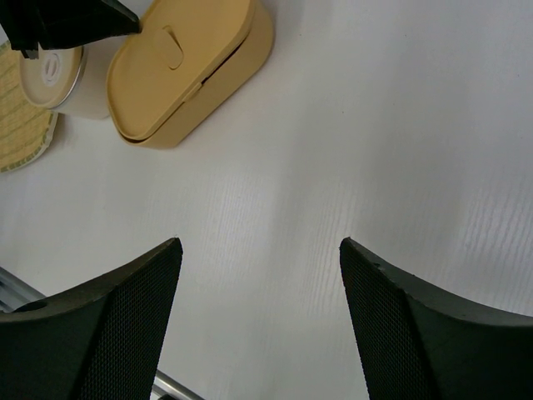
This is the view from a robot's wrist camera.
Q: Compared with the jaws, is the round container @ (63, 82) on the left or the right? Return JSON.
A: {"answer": "left"}
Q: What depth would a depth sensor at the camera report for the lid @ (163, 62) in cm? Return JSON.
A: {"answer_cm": 29.9}
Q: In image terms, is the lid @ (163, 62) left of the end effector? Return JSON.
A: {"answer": true}
